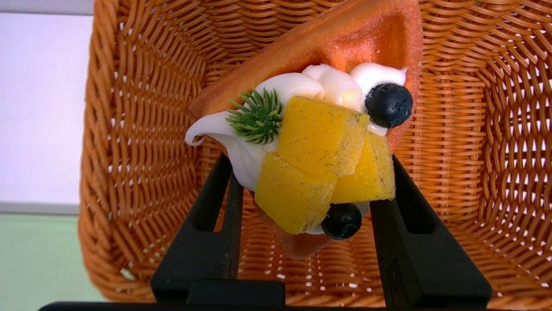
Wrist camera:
1. closer one? point x=128, y=120 / point x=504, y=23
Tell me briefly.
Going with point x=128, y=120.
2. I'd like to know which is nearer the camera: point x=118, y=236 or point x=149, y=178. Tell me briefly.
point x=118, y=236
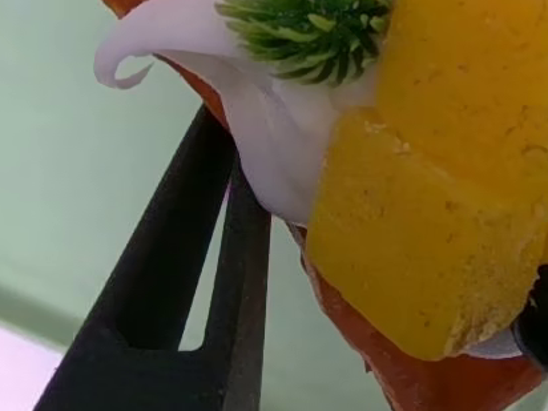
3. closer one? the folded waffle near x=504, y=76 / point x=256, y=88
Tell me briefly.
Going with the folded waffle near x=504, y=76.
4. I'd like to know which is nearer the camera: point x=480, y=162 or point x=374, y=394. Tell me briefly.
point x=480, y=162
